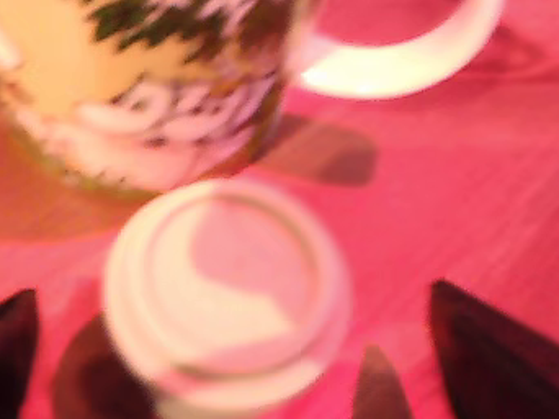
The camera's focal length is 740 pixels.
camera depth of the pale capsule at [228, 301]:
0.107m
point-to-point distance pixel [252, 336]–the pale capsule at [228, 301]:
0.006m
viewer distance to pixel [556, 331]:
0.162m
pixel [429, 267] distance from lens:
0.165m
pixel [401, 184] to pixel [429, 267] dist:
0.022m
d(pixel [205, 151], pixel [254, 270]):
0.047m
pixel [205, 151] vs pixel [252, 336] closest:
pixel [252, 336]
